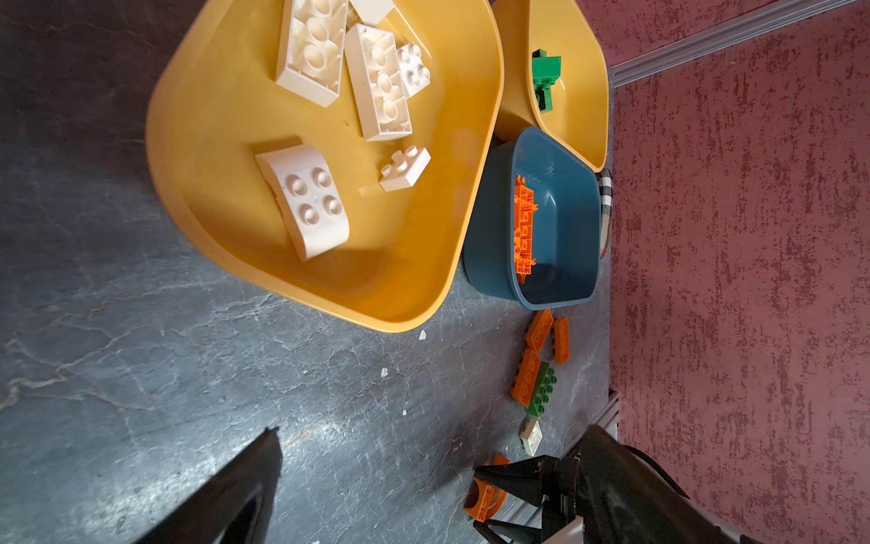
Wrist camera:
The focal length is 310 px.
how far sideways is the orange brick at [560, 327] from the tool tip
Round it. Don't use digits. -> eight inches right
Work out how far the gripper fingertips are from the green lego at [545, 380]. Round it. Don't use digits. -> fifteen inches
